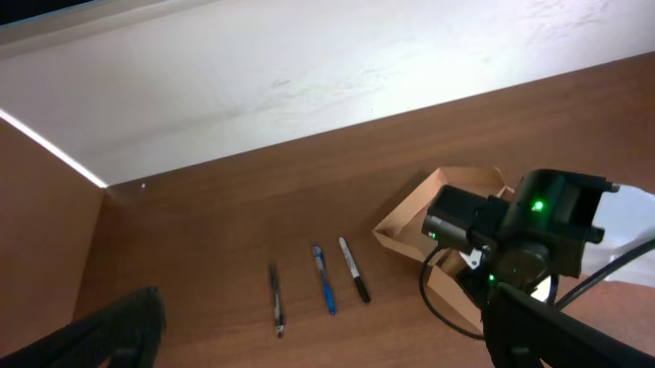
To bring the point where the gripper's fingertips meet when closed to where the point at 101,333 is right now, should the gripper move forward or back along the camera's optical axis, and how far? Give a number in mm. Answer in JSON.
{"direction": "back", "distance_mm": 26}

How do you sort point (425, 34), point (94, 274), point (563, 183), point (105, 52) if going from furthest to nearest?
point (94, 274), point (425, 34), point (105, 52), point (563, 183)

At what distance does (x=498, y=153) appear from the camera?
707mm

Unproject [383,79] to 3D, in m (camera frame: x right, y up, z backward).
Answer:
(0.120, 0.231, -0.728)

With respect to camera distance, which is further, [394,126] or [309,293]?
[394,126]

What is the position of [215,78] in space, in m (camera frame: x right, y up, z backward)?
(-0.225, 0.211, -0.658)

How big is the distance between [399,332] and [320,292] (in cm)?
15.2

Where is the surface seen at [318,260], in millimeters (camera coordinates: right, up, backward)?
(-19, -146, -639)

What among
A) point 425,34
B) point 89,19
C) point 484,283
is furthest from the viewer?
point 425,34

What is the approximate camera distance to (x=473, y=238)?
34.0cm

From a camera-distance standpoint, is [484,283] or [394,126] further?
[394,126]

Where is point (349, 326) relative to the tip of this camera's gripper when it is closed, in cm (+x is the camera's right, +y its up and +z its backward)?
(3.7, -21.0, -47.2)

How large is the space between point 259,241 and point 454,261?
39.1 cm

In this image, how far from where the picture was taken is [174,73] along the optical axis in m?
0.63

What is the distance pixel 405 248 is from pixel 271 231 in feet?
0.92

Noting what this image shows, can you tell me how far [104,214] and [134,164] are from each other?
0.464 ft

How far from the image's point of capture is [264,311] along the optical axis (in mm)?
607

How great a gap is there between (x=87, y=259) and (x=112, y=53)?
0.45 meters

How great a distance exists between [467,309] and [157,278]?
592mm

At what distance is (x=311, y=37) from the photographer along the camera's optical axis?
0.62 metres

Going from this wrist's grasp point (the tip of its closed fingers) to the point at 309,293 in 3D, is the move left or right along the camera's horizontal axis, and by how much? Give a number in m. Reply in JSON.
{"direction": "left", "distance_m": 0.034}

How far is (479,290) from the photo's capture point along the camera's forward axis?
41.0 cm

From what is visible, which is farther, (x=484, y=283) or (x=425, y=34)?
(x=425, y=34)

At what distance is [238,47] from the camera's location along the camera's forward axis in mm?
615

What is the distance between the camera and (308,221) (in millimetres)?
694

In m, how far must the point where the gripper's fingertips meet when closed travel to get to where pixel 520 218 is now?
0.24

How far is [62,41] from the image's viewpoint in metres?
0.56
